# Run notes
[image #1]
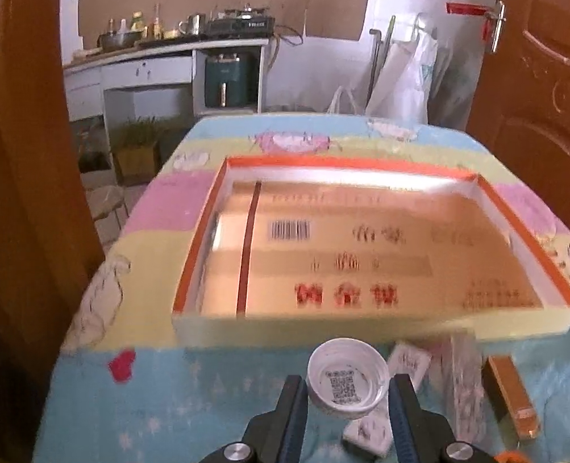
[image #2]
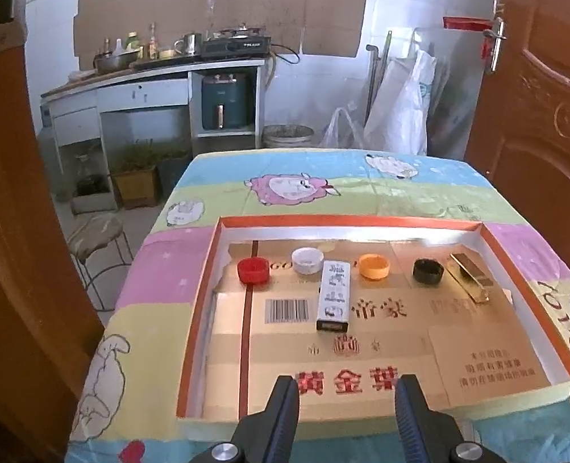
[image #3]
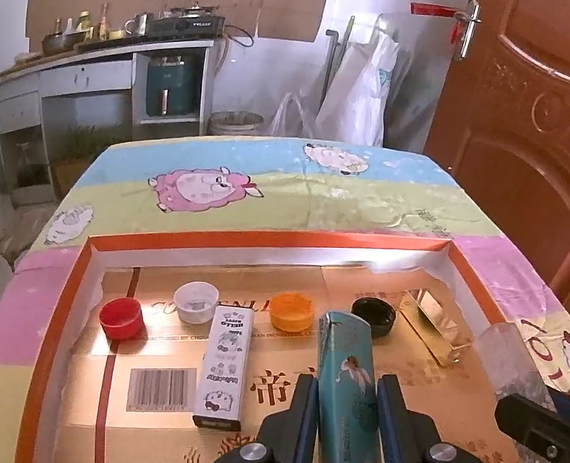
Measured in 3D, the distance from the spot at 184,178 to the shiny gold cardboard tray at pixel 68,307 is 235 mm.
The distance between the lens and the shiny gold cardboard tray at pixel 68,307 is 197 mm.
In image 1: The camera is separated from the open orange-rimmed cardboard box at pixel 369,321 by 196 mm.
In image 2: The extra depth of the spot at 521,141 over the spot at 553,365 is 541 mm.
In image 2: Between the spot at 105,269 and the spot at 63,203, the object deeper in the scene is the spot at 63,203.
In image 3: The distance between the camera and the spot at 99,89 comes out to 1326 mm.
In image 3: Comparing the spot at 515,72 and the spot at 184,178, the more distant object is the spot at 515,72.
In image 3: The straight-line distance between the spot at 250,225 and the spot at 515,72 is 709 mm.
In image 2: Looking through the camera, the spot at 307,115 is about 2037 mm away.
